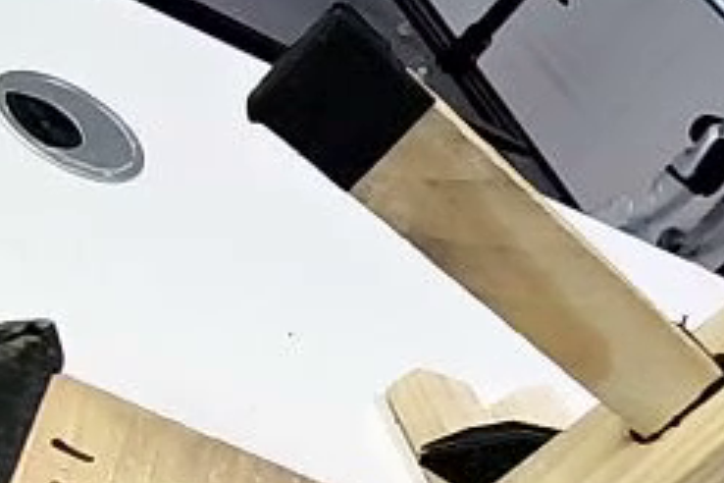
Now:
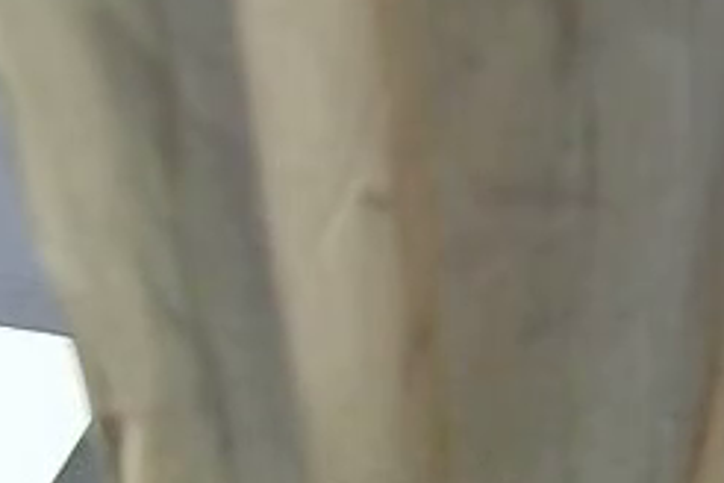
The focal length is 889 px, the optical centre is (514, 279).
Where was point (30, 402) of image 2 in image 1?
out of view
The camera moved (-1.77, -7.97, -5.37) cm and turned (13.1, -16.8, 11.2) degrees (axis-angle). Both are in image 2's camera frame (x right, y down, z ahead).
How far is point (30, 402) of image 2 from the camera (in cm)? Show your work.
In image 1: out of view, so can't triangulate
Estimated depth ≈ 40.3 cm
